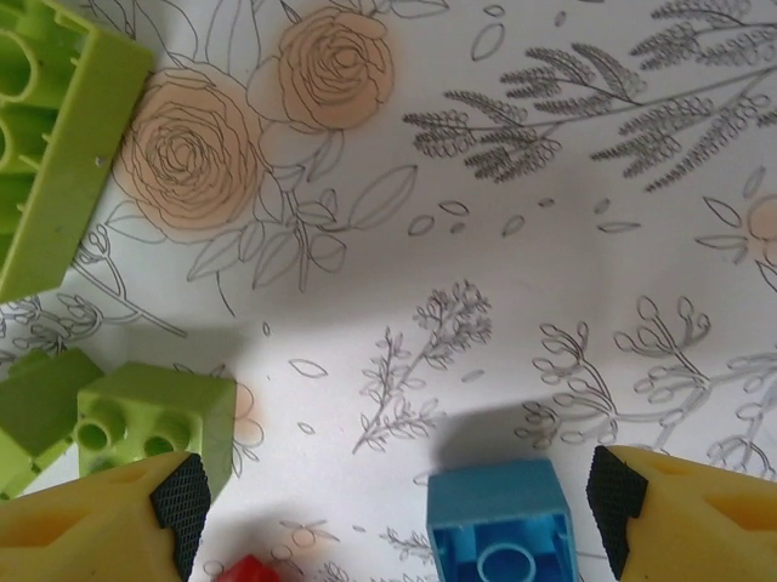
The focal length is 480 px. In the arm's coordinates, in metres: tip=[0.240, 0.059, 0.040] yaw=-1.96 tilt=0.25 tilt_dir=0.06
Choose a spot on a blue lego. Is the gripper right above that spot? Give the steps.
Blue lego: pixel (498, 518)
Spot straight below the gripper: (409, 401)
Error right in the image ≈ 0.021 m
Error up in the image ≈ -0.017 m
Image right, in the arm's axes = (cos(yaw), sin(yaw)) = (cos(-1.96), sin(-1.96)) = (-0.379, -0.925)
Image up, in the arm's axes = (-sin(yaw), cos(yaw)) = (0.925, -0.379)
Move = error right × image right + error up × image up = 0.021 × (-0.379, -0.925) + (-0.017) × (0.925, -0.379) = (-0.024, -0.013) m
Goal = tip + move = (0.240, 0.059) + (-0.024, -0.013) = (0.216, 0.046) m
Length of the move = √((-0.024)² + (-0.013)²) = 0.027 m
Lined up (within 0.02 m)? 0.027 ≥ 0.02, so no
